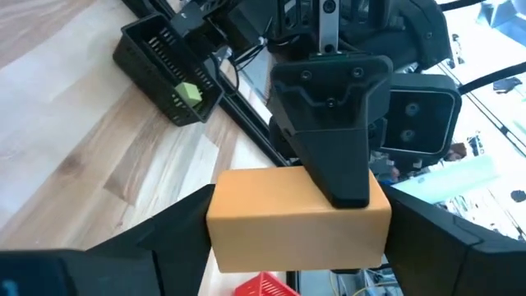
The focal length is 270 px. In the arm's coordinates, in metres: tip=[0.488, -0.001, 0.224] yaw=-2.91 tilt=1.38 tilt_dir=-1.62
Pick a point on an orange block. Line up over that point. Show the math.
Orange block: at (280, 231)
Spot straight below the gripper: (292, 195)
Offset right in the image ≈ -0.008 m
Offset up in the image ≈ -0.021 m
Image right, in the arm's axes = (cos(yaw), sin(yaw)) = (cos(-2.91), sin(-2.91)) = (-0.973, -0.230)
Image up, in the arm's axes = (-sin(yaw), cos(yaw)) = (0.230, -0.973)
Move = offset right × image right + offset up × image up = -0.008 × (-0.973, -0.230) + (-0.021) × (0.230, -0.973) = (0.003, 0.022) m
New position = tip + move = (0.488, -0.001) + (0.003, 0.022) = (0.491, 0.021) m
Length of the move = √(0.003² + 0.022²) = 0.022 m
Lined up already (within 0.02 m)? 0.022 ≥ 0.02, so no
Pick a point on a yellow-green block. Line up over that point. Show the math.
Yellow-green block: at (189, 87)
Spot straight below the gripper: (292, 195)
Offset right in the image ≈ 0.011 m (measured parallel to the ground, though from here the point appears left of the landing spot)
Offset up in the image ≈ 0.312 m
Image right, in the arm's axes = (cos(yaw), sin(yaw)) = (cos(-2.91), sin(-2.91)) = (-0.973, -0.230)
Image up, in the arm's axes = (-sin(yaw), cos(yaw)) = (0.230, -0.973)
Move = offset right × image right + offset up × image up = 0.011 × (-0.973, -0.230) + 0.312 × (0.230, -0.973) = (0.061, -0.306) m
New position = tip + move = (0.488, -0.001) + (0.061, -0.306) = (0.549, -0.307) m
Length of the move = √(0.061² + (-0.306)²) = 0.312 m
Lined up already (within 0.02 m)? 0.312 ≥ 0.02, so no
